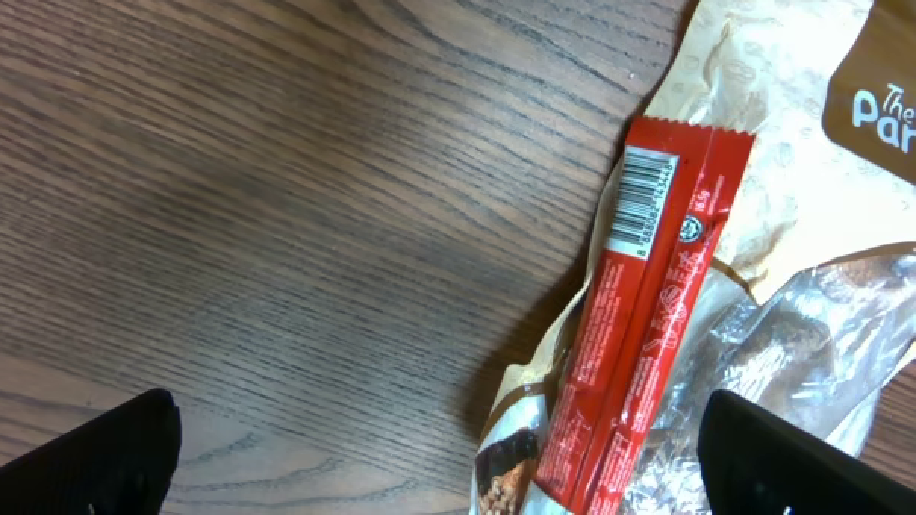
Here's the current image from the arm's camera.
Query: To narrow the gripper's gap from the red bar wrapper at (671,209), is a move to the left or to the right needed?
A: left
B: right
Result: B
Query: As seen in this image, should the gripper go up or down to move toward the red bar wrapper?
A: down
B: up
Result: B
Query: With the gripper held still, toward which side of the image should the barcode be moved to come in line with it?
A: left
B: right
Result: A
